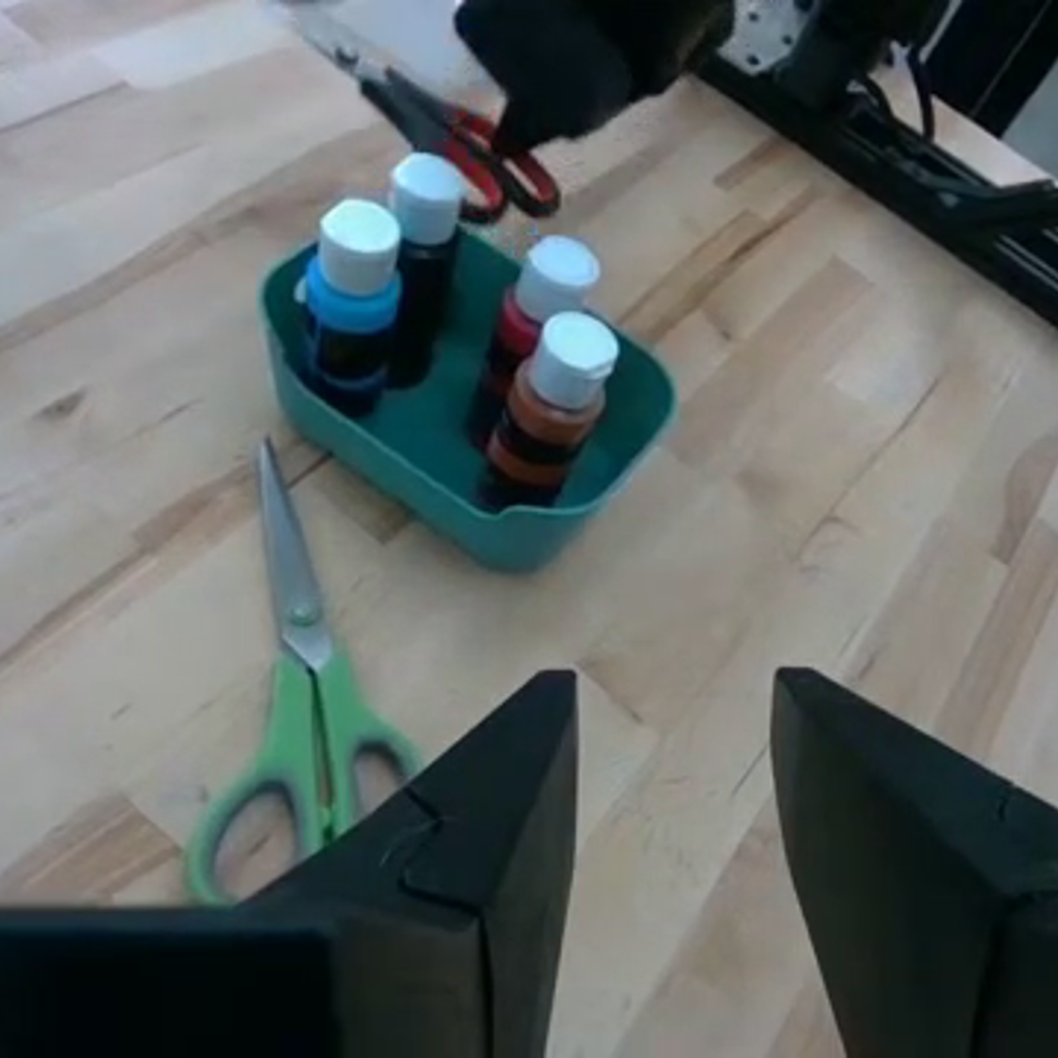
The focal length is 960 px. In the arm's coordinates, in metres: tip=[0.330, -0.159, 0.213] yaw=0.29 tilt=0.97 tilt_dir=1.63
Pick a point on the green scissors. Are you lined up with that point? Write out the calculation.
Green scissors: pixel (327, 730)
Where the gripper would land if lowered vertically: (392, 989)
Error right in the image ≈ -0.032 m
Error up in the image ≈ 0.078 m
Image right, in the arm's axes = (cos(yaw), sin(yaw)) = (cos(0.29), sin(0.29)) = (0.958, 0.286)
Image up, in the arm's axes = (-sin(yaw), cos(yaw)) = (-0.286, 0.958)
Move = error right × image right + error up × image up = -0.032 × (0.958, 0.286) + 0.078 × (-0.286, 0.958) = (-0.053, 0.066) m
Goal = tip + move = (0.330, -0.159) + (-0.053, 0.066) = (0.277, -0.093) m
Distance to move = √((-0.053)² + 0.066²) = 0.085 m
Lined up (within 0.02 m)? 0.085 ≥ 0.02, so no
